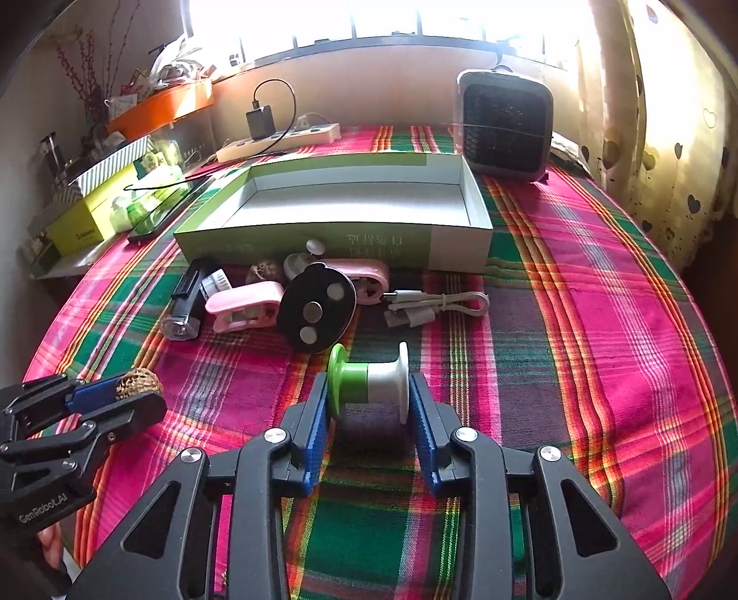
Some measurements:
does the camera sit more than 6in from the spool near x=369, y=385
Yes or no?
No.
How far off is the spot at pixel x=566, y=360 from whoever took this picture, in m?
0.127m.
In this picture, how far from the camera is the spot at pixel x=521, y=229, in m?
0.211m.
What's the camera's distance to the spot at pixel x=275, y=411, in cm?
12.6cm.
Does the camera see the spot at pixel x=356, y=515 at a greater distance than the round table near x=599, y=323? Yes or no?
No.
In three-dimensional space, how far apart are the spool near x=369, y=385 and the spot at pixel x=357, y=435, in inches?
1.2in.
